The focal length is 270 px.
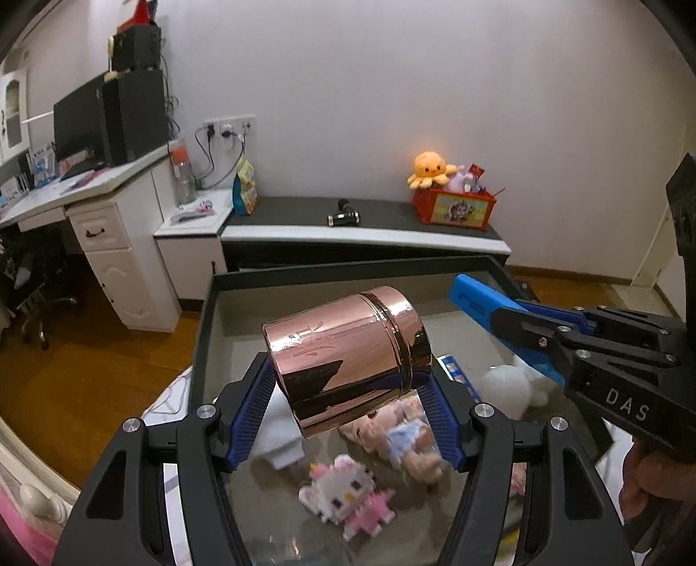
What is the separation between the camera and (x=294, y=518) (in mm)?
122

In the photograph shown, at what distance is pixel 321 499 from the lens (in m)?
0.116

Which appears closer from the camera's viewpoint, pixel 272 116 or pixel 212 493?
pixel 212 493

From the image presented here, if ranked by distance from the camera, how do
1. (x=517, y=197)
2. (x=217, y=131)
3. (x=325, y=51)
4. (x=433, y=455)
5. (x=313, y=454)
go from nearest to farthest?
1. (x=433, y=455)
2. (x=313, y=454)
3. (x=325, y=51)
4. (x=217, y=131)
5. (x=517, y=197)

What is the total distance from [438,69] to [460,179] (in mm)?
507

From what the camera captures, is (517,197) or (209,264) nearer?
(209,264)

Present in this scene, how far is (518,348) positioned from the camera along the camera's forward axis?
0.130 m

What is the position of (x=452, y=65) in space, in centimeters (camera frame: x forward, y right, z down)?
(82.8, 45.1, -92.5)

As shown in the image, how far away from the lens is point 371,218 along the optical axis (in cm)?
108.3

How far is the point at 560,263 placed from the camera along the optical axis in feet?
5.042

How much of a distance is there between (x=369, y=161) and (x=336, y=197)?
0.751ft

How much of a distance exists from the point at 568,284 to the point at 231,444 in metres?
2.258

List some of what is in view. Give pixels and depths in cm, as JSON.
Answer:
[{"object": "grey-lined tray", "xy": [207, 331], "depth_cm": 18.1}, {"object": "shiny rose-gold metal canister", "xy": [346, 358], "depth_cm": 8.0}]

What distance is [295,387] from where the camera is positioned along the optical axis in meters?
0.074

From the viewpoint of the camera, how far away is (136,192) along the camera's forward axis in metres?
0.720

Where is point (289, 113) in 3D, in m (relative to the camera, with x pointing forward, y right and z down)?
(0.967, -0.240, -0.707)

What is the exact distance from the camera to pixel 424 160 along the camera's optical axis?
39.20 inches

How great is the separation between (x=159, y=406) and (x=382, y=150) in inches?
46.79
